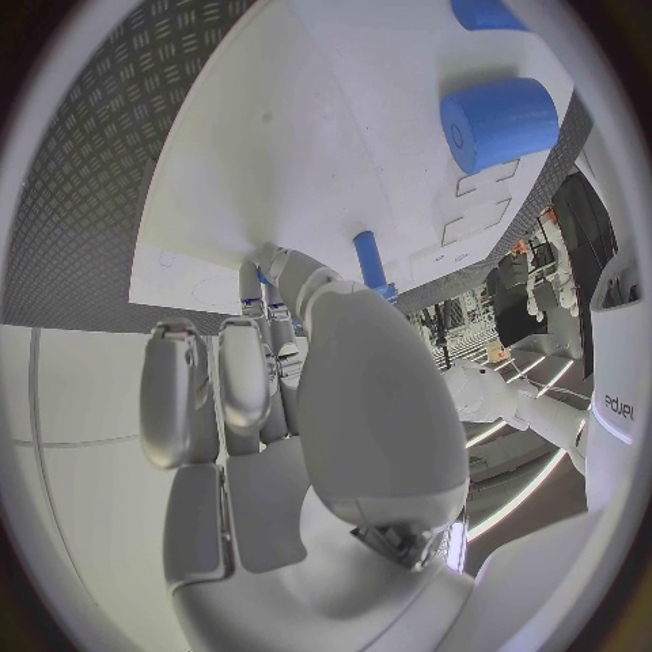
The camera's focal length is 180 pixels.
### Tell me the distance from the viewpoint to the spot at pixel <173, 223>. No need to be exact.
About 0.08 metres from the camera.

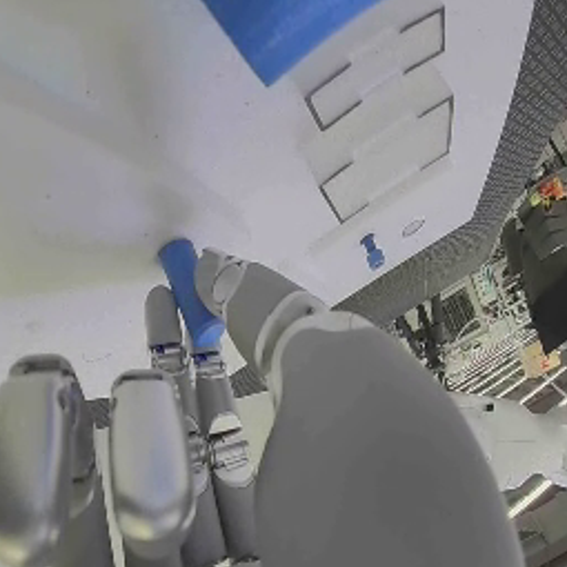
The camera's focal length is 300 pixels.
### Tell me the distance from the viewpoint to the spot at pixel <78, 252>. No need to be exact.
About 0.11 metres from the camera.

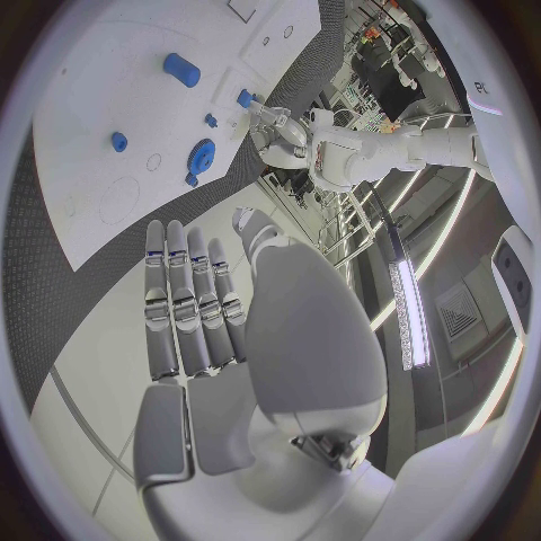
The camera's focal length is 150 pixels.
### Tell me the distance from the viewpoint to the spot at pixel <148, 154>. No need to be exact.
About 0.15 metres from the camera.

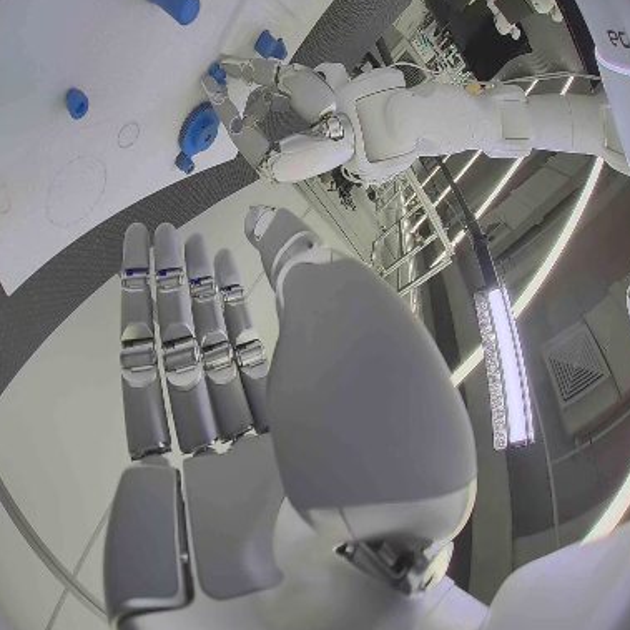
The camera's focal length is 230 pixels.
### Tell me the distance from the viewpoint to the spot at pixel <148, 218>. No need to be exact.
About 0.27 metres from the camera.

